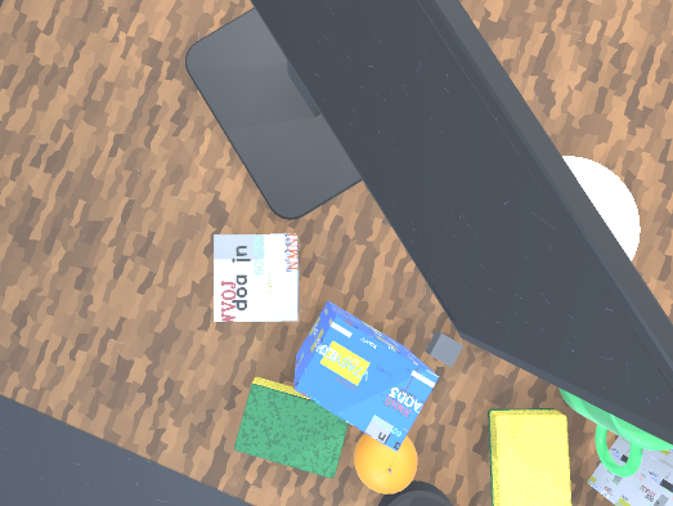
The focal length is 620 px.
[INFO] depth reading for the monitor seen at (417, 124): 29 cm.
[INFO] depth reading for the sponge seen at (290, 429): 61 cm.
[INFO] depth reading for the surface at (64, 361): 64 cm.
